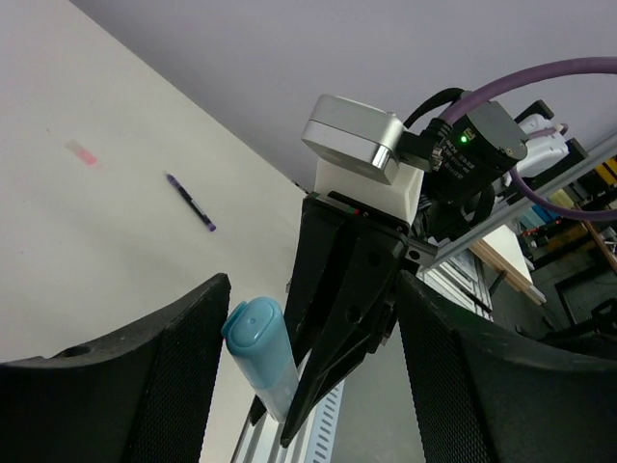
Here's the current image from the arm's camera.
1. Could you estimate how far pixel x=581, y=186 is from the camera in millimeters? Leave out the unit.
3954
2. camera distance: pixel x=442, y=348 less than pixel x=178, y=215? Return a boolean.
true
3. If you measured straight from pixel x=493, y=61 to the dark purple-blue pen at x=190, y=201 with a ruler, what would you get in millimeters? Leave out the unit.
575
